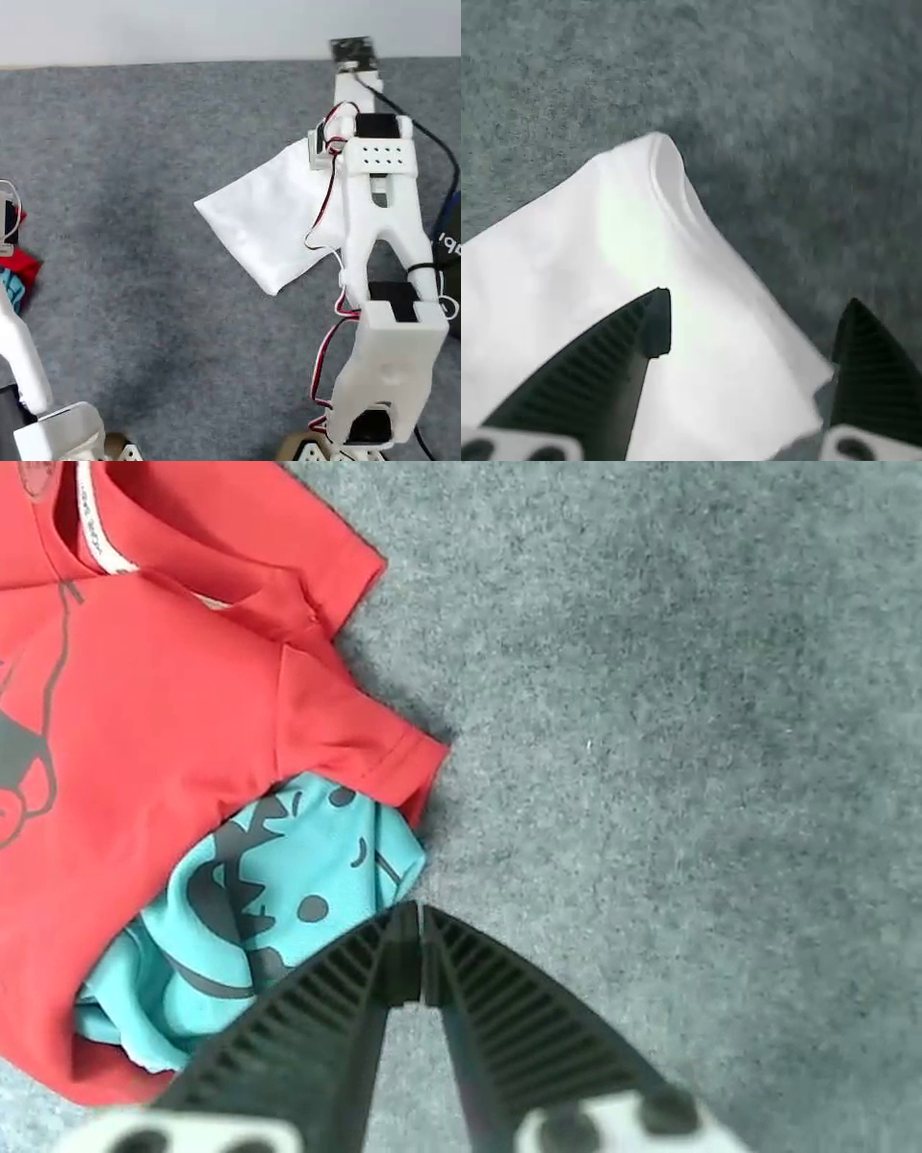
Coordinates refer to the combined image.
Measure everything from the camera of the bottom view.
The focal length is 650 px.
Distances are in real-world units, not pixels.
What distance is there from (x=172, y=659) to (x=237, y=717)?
28 mm

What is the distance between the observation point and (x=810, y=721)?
0.241m

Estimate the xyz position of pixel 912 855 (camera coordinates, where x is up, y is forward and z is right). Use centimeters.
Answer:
(-1.7, 24.3, 17.0)

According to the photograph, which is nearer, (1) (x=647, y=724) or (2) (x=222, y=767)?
(2) (x=222, y=767)

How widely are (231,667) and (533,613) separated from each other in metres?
0.110

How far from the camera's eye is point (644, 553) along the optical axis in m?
0.238

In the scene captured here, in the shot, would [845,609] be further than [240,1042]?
Yes

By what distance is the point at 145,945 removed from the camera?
205 mm

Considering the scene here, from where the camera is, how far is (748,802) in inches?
9.67

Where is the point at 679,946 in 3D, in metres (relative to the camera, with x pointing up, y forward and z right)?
(-0.054, 0.254, 0.086)

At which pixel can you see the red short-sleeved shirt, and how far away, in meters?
(146, 720), 0.212 meters

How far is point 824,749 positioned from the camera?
0.792 ft

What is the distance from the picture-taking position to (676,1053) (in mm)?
259

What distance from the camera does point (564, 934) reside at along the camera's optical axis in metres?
0.257

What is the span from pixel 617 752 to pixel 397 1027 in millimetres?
141

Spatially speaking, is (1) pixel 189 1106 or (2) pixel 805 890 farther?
(2) pixel 805 890

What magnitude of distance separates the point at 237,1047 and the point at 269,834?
134mm

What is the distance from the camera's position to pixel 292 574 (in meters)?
0.239
